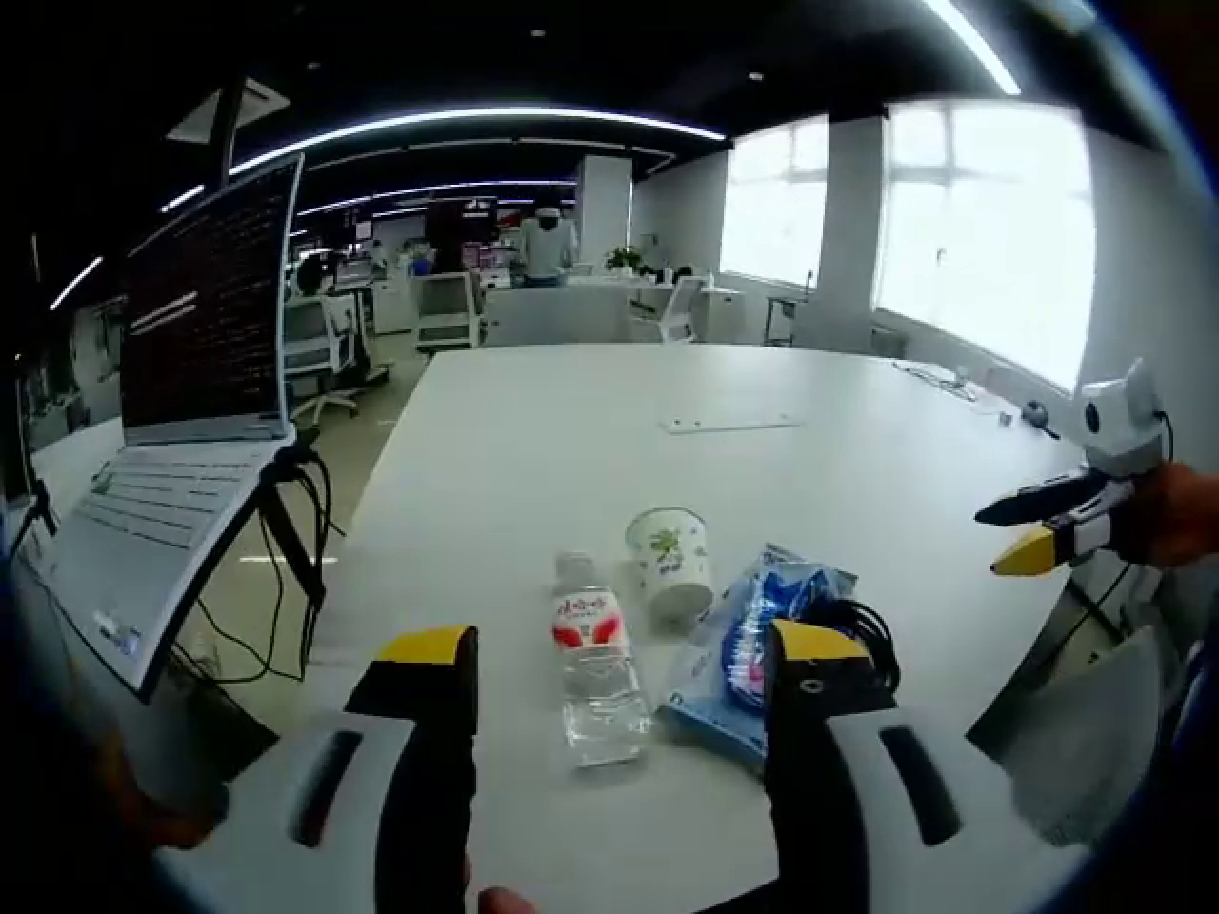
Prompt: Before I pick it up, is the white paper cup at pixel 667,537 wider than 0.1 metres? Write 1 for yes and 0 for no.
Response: 0

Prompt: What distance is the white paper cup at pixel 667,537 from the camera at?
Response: 31.9 centimetres

